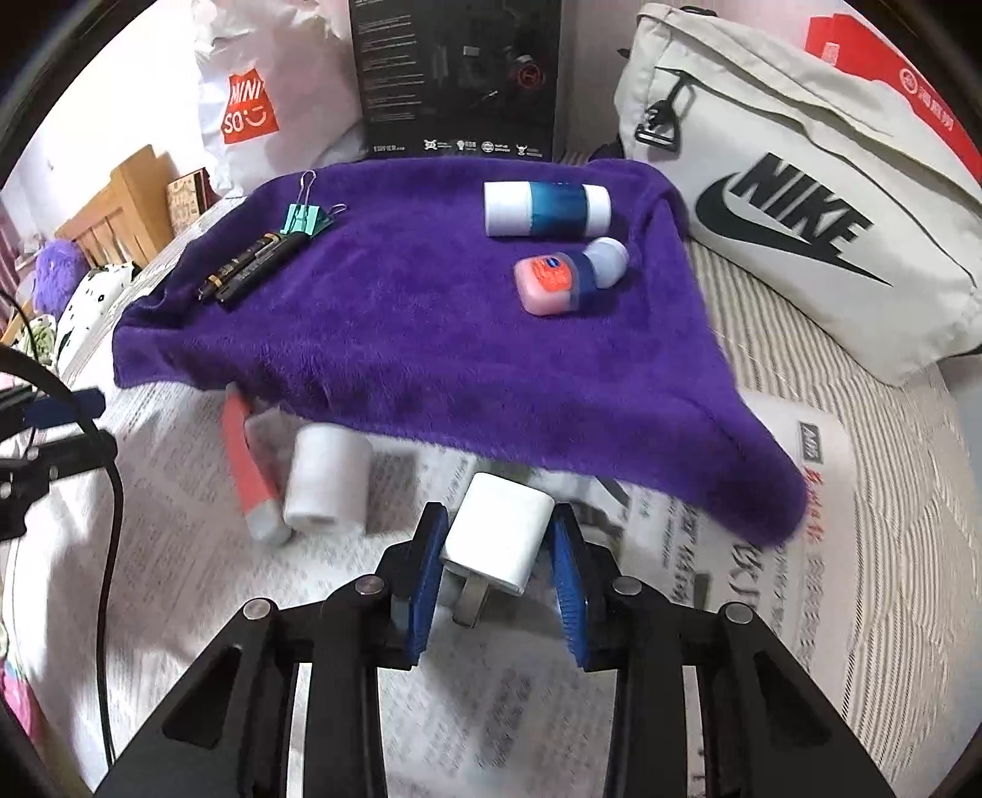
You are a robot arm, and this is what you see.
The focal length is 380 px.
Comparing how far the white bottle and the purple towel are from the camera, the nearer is the white bottle.
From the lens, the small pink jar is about 6.5 inches away.
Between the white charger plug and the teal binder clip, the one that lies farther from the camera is the teal binder clip.
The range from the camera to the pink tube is 4.9 inches.
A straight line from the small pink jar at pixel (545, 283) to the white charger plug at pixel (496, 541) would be 4.6 inches long.
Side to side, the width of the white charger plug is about 1.0 inches.
